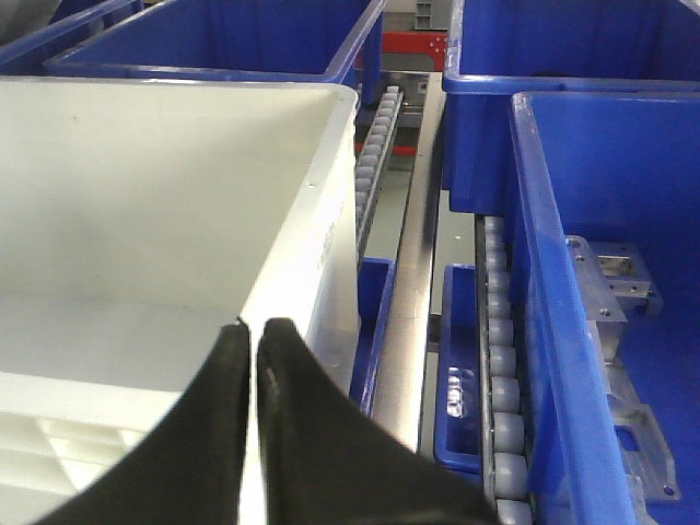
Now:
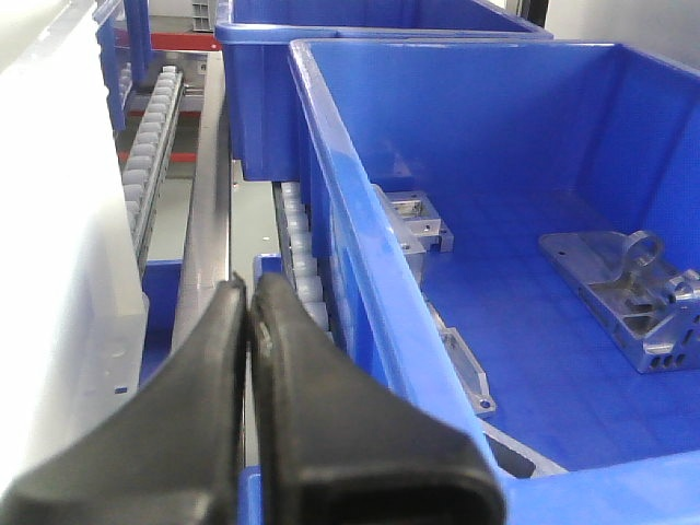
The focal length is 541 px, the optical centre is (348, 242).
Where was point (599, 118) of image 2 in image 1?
out of view
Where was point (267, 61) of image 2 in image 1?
[487, 108]
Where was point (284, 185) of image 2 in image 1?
[487, 218]
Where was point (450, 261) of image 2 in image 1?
[655, 327]
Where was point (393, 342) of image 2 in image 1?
[576, 456]
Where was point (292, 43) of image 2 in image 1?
[514, 97]
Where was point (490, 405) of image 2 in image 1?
[674, 493]
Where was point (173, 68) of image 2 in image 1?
[396, 88]
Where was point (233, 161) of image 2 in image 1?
[442, 191]
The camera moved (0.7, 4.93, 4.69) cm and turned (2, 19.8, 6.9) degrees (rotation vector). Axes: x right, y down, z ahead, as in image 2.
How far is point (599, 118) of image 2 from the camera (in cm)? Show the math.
Match in image 1: out of view, so can't triangulate
Estimated depth ≈ 52.5 cm
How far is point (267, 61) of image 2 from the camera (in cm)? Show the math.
Match in image 1: (487, 108)
Lens distortion: small
Without the rotation = (487, 108) rotated by (-2, -19.8, -6.9) degrees = (282, 127)
Parallax in y = 127 − 61 = 66 px
Pixels from centre = 127 − 242 = -115 px
Depth = (focal length × move down − pixels from centre × move ahead) / parallax = (541 × 4.93 − (-115) × 4.69) / 66 = (2667.13 − (-539.35)) / 66 = 3206.48 / 66 = 48.6 cm
